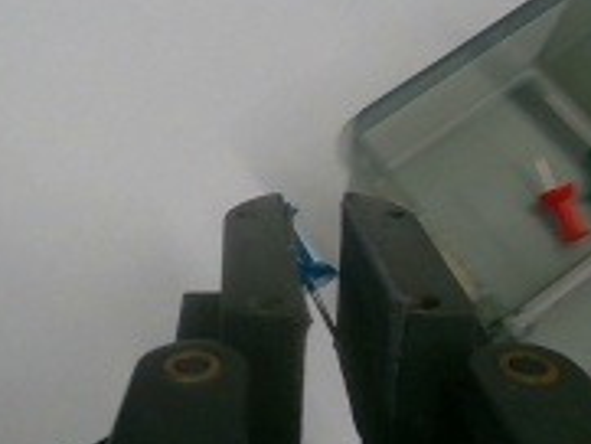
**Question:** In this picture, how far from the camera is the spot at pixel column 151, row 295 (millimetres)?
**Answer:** That's 169 millimetres.

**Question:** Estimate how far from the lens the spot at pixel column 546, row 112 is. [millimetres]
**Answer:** The camera is 185 millimetres from the spot at pixel column 546, row 112.

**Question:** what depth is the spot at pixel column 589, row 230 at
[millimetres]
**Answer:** About 174 millimetres from the camera.

